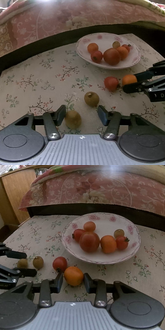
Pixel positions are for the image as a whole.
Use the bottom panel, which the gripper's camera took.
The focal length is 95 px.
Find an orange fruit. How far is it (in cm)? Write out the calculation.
Position in the image: (73, 275)
Endpoints: (67, 267), (79, 284)
Span in the image = sqrt((79 - 67)**2 + (284 - 267)**2) = 21 px
Actual span ~ 3.1 cm
Depth = focal length * actual span / span in the image = 95 * 3.1 / 21 = 14.0 cm
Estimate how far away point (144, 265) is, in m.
0.150
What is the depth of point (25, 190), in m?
0.630
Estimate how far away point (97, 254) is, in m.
0.188
